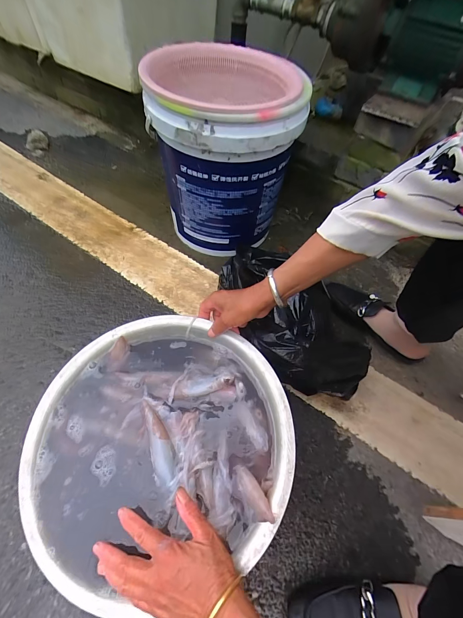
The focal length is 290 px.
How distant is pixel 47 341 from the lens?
59.9 cm

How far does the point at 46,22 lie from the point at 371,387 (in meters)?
1.34

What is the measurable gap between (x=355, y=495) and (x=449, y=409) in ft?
0.88

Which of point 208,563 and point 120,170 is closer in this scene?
point 208,563

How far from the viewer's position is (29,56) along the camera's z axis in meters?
1.16

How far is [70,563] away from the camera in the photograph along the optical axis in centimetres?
33.3

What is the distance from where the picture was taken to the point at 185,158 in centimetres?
56.0

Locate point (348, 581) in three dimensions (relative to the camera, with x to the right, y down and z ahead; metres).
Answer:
(0.168, 0.391, 0.414)

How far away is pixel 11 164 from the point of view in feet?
3.10

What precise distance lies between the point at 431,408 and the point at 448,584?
1.068 ft

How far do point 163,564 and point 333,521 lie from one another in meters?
0.29

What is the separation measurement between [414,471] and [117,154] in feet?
3.96

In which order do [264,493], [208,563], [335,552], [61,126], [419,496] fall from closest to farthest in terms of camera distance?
[208,563] < [264,493] < [335,552] < [419,496] < [61,126]

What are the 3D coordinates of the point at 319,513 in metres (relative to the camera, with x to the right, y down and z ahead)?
(0.142, 0.329, 0.464)

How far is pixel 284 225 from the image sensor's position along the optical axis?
0.86 meters

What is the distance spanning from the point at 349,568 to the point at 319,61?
3.560ft

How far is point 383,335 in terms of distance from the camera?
1.938 feet

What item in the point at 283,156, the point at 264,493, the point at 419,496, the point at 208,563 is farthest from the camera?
the point at 283,156

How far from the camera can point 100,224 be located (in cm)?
81.5

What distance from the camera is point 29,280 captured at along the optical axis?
67.8cm

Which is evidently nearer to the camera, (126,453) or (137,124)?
(126,453)

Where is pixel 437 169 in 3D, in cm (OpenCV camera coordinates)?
(19.9, -13.5, 27.9)

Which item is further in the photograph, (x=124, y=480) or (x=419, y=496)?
(x=419, y=496)
